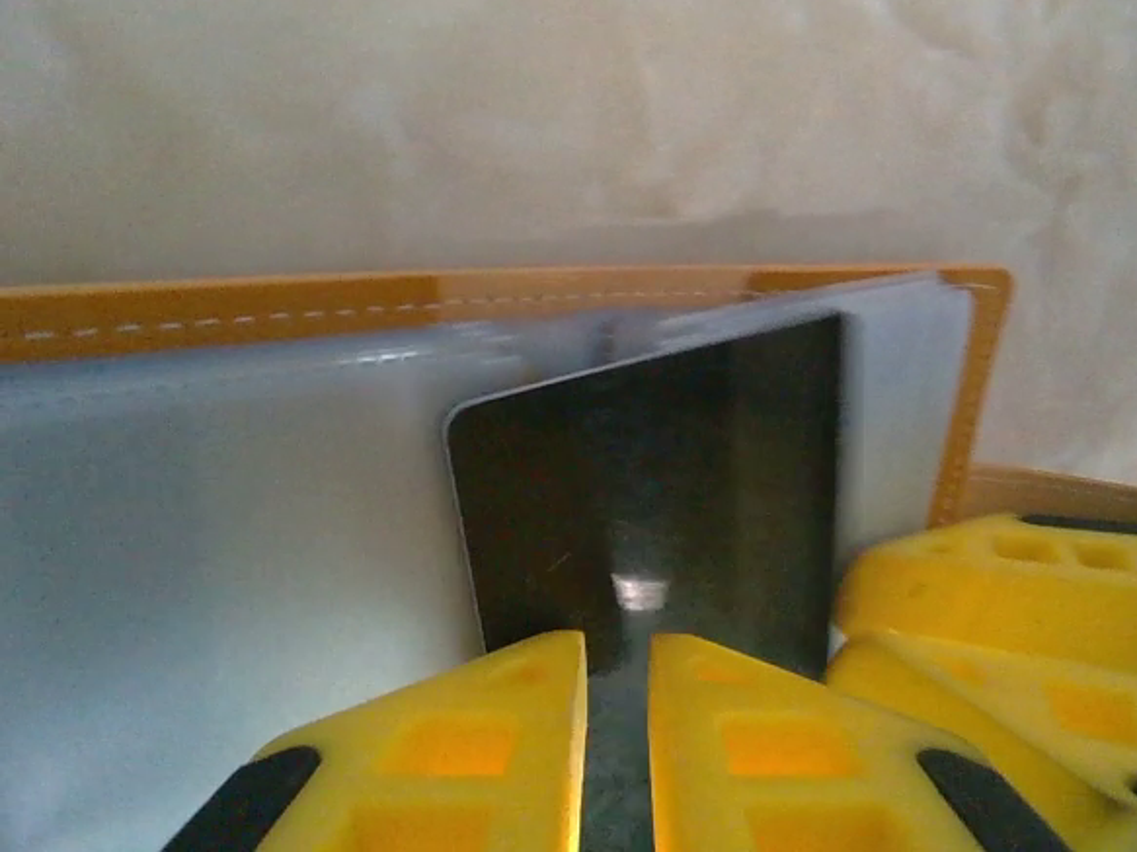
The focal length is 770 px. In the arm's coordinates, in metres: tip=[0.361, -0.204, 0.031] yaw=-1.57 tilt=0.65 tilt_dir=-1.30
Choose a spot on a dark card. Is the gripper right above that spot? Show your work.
Dark card: at (664, 482)
Spot straight below the gripper: (595, 650)
Offset right in the image ~ 0.010 m
Offset up in the image ~ 0.021 m
Image right, in the arm's axes = (cos(yaw), sin(yaw)) = (cos(-1.57), sin(-1.57)) = (0.001, -1.000)
Image up, in the arm's axes = (-sin(yaw), cos(yaw)) = (1.000, 0.001)
Move = offset right * image right + offset up * image up = 0.010 * (0.001, -1.000) + 0.021 * (1.000, 0.001) = (0.021, -0.010) m
Target = tip + move = (0.361, -0.204) + (0.021, -0.010) = (0.382, -0.214) m
Distance to move = sqrt(0.021**2 + (-0.010)**2) = 0.023 m
Lined up (within 0.02 m)? 0.023 >= 0.02, so no
